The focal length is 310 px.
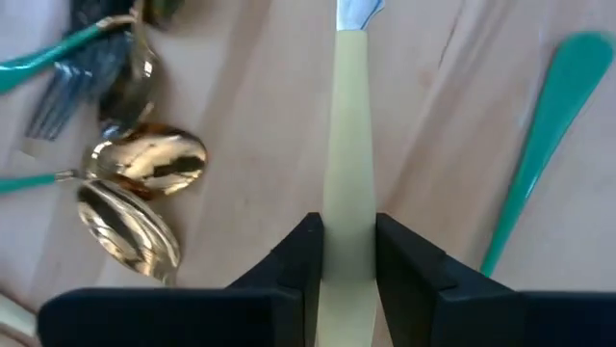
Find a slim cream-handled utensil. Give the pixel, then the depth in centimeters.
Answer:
(347, 165), 9.8 centimeters

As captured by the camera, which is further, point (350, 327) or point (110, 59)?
point (110, 59)

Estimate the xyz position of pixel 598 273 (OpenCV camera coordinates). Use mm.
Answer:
(129, 44, 139)

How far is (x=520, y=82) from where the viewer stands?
0.139 metres

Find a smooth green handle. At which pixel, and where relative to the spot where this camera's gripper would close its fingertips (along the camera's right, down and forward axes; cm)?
(539, 135), offset (9.2, -3.7, 2.8)

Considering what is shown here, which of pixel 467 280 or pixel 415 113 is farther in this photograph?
pixel 415 113

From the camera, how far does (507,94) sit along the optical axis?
0.141 metres

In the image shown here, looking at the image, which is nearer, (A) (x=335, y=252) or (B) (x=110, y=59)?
(A) (x=335, y=252)

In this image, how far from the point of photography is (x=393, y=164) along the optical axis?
153 mm

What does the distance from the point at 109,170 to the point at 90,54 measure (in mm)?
69

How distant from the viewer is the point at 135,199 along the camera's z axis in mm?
164

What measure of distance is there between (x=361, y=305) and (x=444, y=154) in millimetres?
86

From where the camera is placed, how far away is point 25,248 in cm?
20.0

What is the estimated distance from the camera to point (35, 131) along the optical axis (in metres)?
0.191

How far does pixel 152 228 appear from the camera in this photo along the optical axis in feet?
0.550

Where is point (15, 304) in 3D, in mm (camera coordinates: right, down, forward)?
(-193, 83, 202)

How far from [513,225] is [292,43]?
138mm

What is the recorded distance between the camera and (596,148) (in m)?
0.135

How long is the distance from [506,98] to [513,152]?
0.081ft
